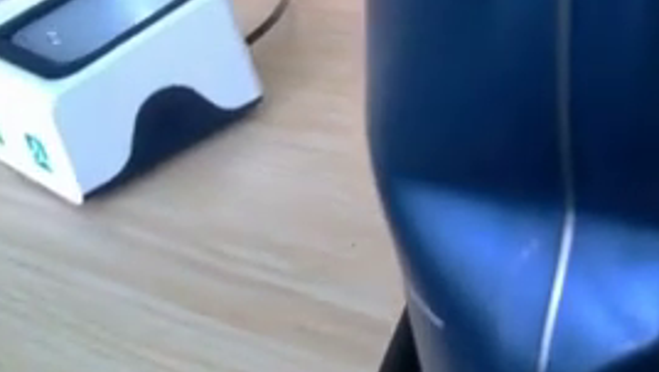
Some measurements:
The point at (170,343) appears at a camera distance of 31.2 cm.
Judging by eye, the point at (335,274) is 31.7 cm from the camera.
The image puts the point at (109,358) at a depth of 31.3 cm.
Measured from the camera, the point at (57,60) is 40.0 cm away.
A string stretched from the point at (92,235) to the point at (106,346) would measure 7.5 cm.
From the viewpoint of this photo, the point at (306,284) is 31.7 cm away.
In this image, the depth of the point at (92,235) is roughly 38.1 cm.
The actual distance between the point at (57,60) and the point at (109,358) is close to 15.1 cm.
